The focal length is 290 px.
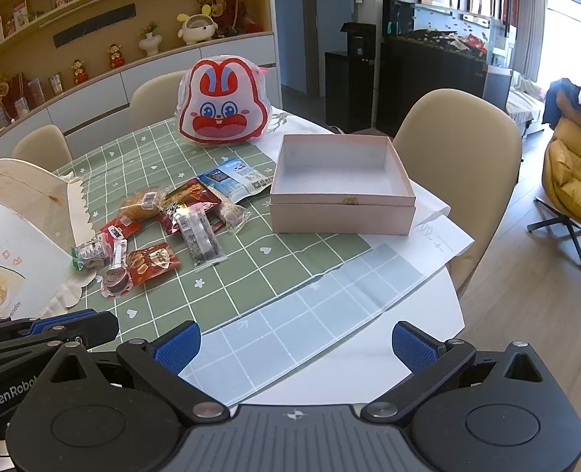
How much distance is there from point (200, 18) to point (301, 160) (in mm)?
1353

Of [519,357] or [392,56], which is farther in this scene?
[392,56]

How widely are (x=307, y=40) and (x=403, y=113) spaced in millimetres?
1556

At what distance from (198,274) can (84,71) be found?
159.3 cm

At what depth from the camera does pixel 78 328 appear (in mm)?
121

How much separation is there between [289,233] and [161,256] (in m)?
0.185

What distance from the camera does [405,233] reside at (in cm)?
40.5

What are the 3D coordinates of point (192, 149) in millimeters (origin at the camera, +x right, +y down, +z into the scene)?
(-232, -207, 656)

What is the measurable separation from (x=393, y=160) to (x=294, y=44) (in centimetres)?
325.1

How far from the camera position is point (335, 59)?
212.7 centimetres

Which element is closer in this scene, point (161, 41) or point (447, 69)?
point (161, 41)

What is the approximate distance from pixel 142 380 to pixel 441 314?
0.336 m

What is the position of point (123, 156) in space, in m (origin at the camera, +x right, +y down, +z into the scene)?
(-0.449, -0.218, 0.682)

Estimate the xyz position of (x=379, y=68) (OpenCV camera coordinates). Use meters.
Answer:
(0.749, -1.443, 2.153)

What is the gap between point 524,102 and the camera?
242.5cm

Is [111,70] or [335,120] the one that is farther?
[335,120]

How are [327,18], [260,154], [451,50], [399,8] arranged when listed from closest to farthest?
[260,154] < [451,50] < [399,8] < [327,18]

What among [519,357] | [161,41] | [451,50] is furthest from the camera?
[451,50]

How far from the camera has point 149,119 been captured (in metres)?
1.032

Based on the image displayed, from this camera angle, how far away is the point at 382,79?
2196 mm

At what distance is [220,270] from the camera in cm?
37.7

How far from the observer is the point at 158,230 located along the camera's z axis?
450 mm

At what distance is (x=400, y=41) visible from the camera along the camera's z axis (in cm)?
180.2
